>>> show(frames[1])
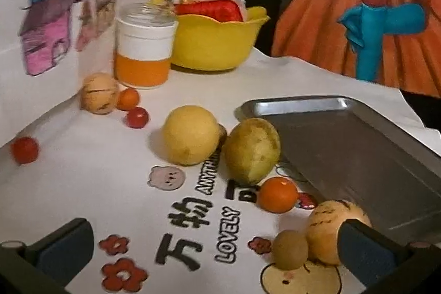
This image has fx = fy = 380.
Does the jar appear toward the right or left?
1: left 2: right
1
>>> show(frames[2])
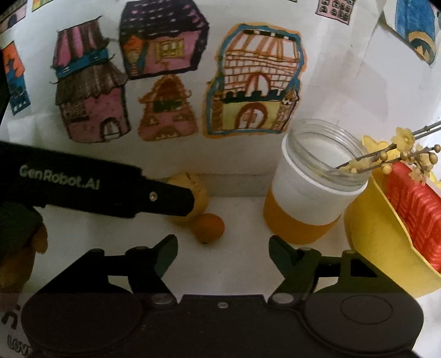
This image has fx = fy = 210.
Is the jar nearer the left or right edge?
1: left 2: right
2
